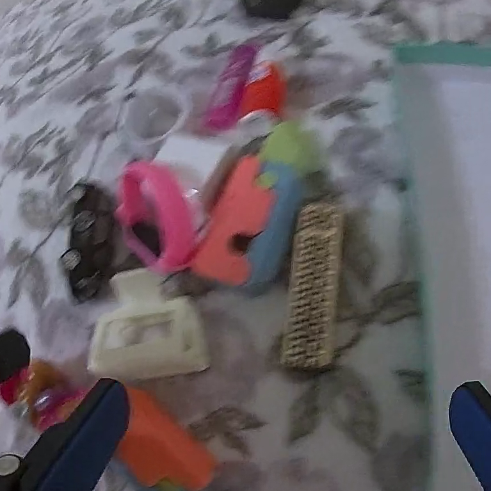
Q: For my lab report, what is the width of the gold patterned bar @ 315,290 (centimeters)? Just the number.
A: 2.4
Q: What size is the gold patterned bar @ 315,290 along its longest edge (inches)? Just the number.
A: 3.4
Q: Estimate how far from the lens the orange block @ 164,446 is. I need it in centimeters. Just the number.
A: 16.1
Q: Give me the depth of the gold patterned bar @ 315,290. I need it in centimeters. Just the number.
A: 18.4
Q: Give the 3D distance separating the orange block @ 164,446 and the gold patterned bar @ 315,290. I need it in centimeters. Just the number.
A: 10.2
